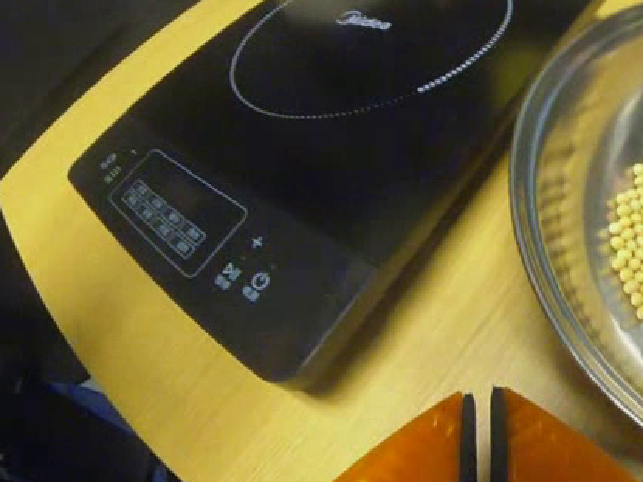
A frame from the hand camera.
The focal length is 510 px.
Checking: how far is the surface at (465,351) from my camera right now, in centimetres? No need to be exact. 21 centimetres.
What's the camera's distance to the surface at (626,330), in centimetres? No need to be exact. 17 centimetres.
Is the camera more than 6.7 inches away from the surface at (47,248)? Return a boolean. True
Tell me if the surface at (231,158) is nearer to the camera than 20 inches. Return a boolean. True
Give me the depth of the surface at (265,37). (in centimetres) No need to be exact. 34 centimetres.
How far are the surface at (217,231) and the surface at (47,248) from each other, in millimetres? 233 millimetres.
